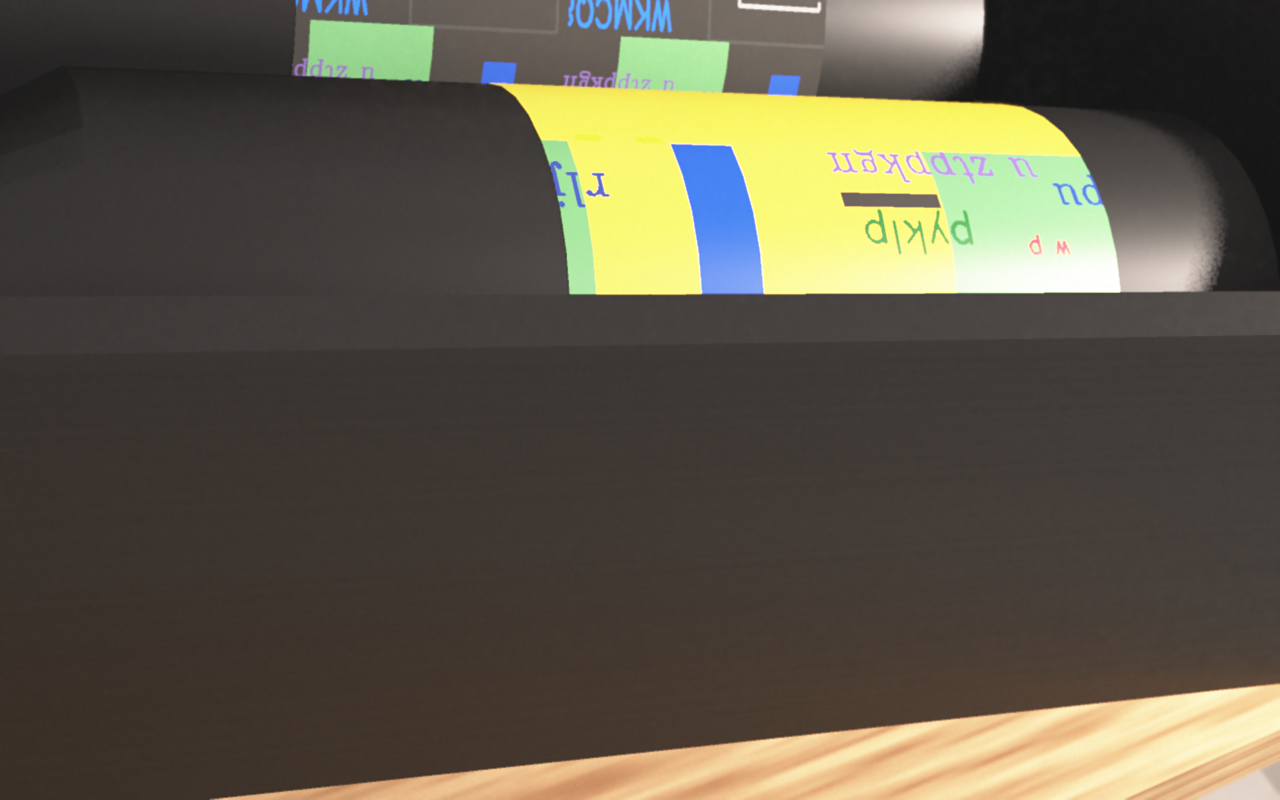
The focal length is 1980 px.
**Question:** Camera-wise, the spot at column 627, row 84 or the spot at column 708, row 179, which is closer?
**Answer:** The spot at column 708, row 179

**Question:** Camera-wise, the spot at column 52, row 275 or the spot at column 834, row 641, which is closer?
**Answer:** The spot at column 52, row 275

**Question:** how far apart the spot at column 627, row 84 and the spot at column 297, row 603
**Answer:** Roughly 150 mm

